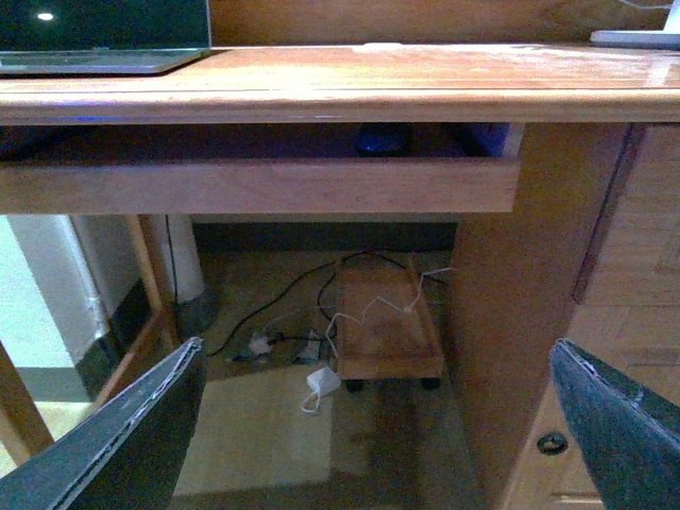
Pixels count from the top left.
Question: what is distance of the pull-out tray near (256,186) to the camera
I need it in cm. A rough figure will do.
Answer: It's roughly 38 centimeters from the lens.

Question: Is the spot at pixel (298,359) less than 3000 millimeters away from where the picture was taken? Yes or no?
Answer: yes

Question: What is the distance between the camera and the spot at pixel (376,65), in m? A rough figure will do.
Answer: Somewhere near 0.51 meters.

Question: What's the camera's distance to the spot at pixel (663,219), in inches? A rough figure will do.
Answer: That's 16 inches.

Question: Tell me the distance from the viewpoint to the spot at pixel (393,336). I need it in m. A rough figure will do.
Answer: Close to 1.20 meters.

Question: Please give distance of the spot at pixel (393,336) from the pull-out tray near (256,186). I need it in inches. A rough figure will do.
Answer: My estimate is 35 inches.

